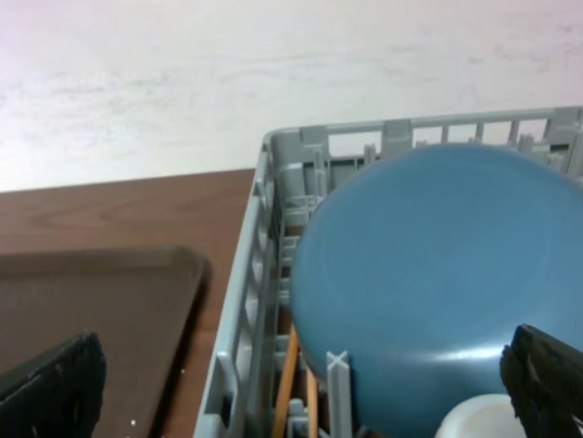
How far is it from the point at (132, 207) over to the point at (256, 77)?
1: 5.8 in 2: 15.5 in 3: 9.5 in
3
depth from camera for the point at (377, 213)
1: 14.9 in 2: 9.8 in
2
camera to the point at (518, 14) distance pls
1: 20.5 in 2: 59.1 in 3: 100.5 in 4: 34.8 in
1
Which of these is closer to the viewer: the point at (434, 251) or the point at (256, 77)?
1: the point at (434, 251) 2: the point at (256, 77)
1
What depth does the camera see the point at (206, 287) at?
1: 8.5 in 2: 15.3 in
2
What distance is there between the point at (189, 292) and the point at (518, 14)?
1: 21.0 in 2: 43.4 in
1
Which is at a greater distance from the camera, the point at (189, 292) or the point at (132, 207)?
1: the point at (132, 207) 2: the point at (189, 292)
1
